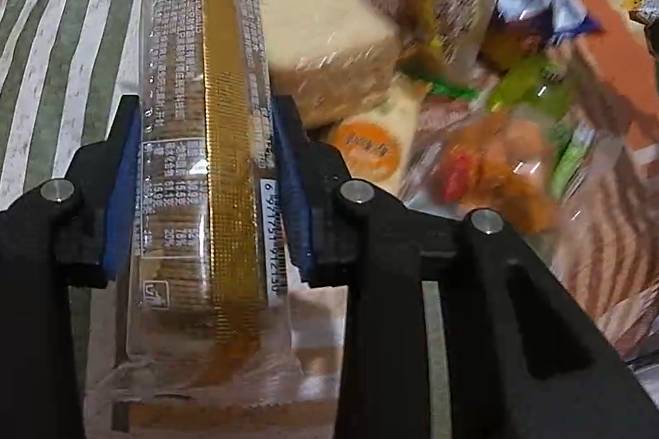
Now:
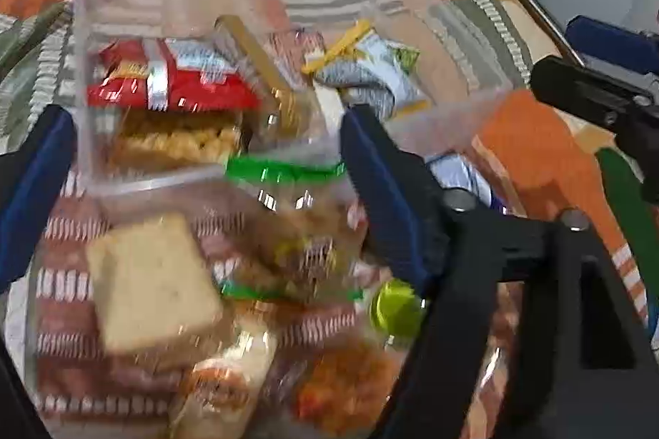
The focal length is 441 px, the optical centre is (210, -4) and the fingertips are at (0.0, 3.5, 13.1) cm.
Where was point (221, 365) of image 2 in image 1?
[372, 121]
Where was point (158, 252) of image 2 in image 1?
out of view
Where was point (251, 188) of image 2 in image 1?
out of view
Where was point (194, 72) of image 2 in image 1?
out of view
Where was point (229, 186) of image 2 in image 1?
out of view
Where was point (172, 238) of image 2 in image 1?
out of view
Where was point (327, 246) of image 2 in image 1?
out of view
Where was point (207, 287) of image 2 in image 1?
[371, 14]
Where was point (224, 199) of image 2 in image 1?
out of view
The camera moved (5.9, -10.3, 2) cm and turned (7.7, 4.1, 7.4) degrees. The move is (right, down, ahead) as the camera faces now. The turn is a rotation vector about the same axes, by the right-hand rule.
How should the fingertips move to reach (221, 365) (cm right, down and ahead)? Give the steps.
Match in image 1: (372, 121)
Lens distortion: too large to triangulate
Depth by eye ≈ 15.0 cm
Right of the camera ≈ 0.5 cm
Down from the camera ≈ 17.1 cm
Offset = (right, down, depth) - fingertips = (0.5, 17.1, 15.0) - (0.0, 3.5, 13.1) = (0.5, 13.6, 1.9) cm
Between the fingers? no
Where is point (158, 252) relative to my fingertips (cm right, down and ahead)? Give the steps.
Match in image 1: out of view, so can't triangulate
Depth by eye ≈ 18.3 cm
Right of the camera ≈ -2.5 cm
Down from the camera ≈ 12.2 cm
Offset = (right, down, depth) - fingertips = (-2.5, 12.2, 18.3) - (0.0, 3.5, 13.1) = (-2.5, 8.7, 5.2) cm
Between the fingers? no
